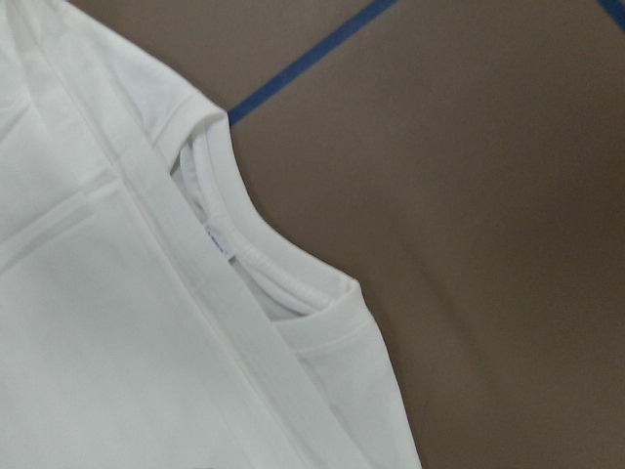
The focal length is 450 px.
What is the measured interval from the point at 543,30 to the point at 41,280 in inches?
14.57

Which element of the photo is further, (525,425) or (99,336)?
(99,336)

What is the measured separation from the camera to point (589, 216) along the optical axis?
0.858ft

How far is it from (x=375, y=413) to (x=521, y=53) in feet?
0.777

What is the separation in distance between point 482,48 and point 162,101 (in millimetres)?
209

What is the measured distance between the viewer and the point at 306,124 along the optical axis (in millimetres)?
289

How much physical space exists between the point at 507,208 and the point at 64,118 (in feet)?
1.007

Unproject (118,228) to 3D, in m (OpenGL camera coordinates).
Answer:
(-0.134, 0.003, -0.311)

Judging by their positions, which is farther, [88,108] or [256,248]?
[88,108]

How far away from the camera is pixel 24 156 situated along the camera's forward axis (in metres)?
0.330

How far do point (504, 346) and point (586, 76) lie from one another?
16.7 cm

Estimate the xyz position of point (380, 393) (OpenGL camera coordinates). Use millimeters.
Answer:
(41, -98, -277)

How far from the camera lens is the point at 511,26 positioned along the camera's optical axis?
275 millimetres

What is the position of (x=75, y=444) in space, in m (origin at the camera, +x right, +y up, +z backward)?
(-0.165, -0.146, -0.311)

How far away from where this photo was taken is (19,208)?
32.8cm

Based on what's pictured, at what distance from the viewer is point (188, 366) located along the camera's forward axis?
29.9cm

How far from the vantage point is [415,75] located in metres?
0.280

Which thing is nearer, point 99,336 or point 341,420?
point 341,420

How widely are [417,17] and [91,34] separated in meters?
0.230

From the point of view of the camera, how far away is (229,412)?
0.963 feet

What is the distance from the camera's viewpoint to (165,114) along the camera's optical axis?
0.997 feet
